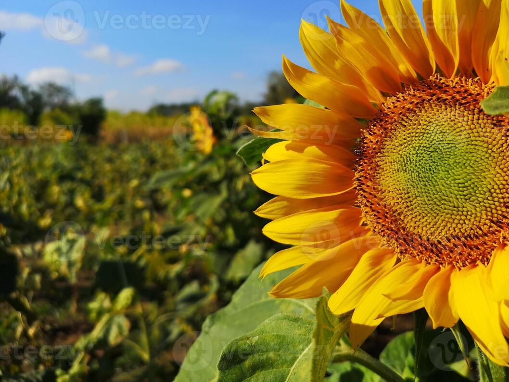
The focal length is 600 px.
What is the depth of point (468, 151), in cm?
35.1
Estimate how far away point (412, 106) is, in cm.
38.2
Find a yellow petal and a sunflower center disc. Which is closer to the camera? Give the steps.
Yellow petal: pixel (493, 10), depth ~ 32.1 cm
Sunflower center disc: pixel (444, 174), depth ~ 35.4 cm
Depths: 32.1 < 35.4
Closer: yellow petal
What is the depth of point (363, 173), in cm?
39.6
